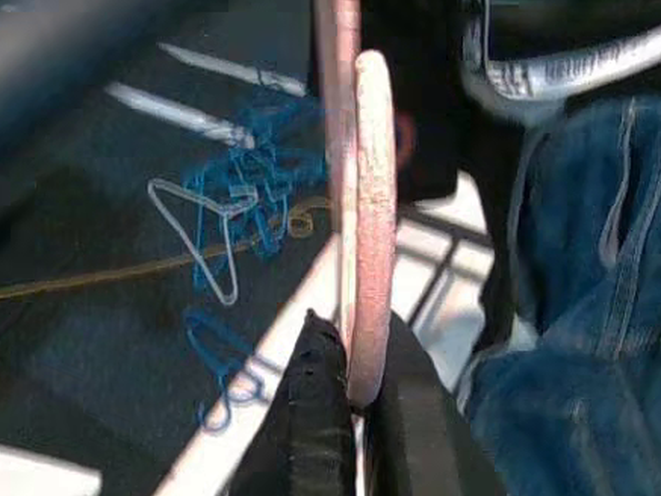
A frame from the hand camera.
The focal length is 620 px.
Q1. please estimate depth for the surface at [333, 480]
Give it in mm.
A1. 64mm

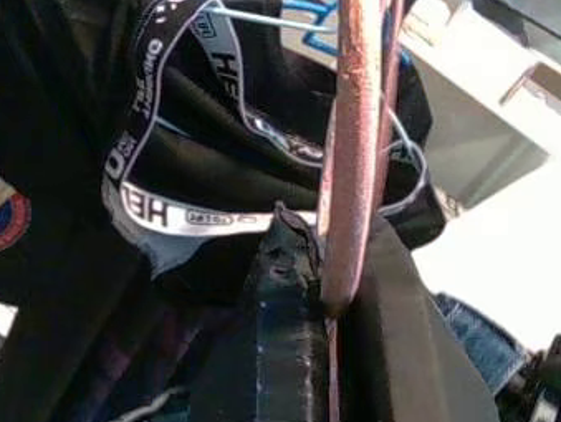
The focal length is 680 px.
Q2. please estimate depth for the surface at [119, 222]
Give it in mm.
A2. 469mm

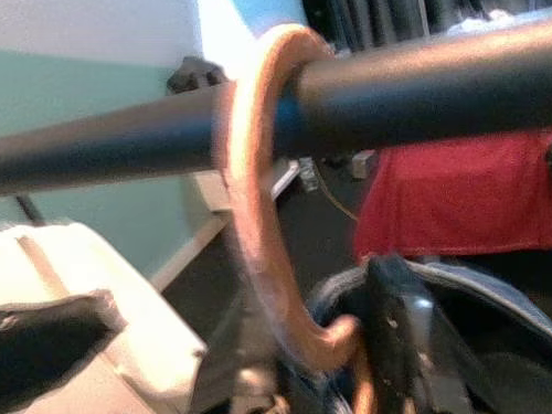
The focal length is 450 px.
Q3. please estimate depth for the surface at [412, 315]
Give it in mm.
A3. 75mm

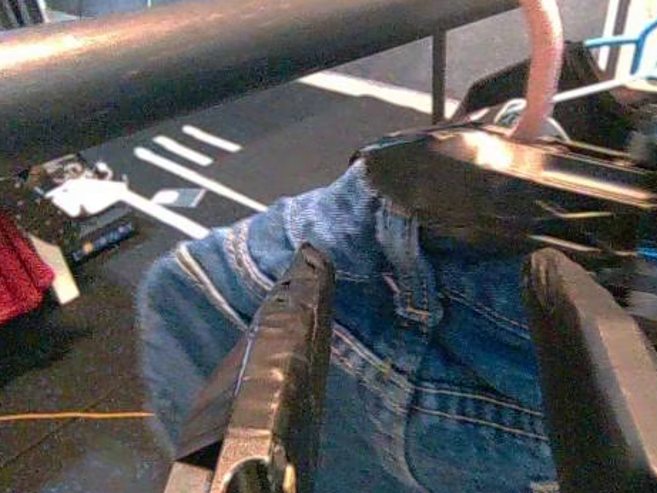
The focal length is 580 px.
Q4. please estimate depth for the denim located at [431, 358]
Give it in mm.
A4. 206mm

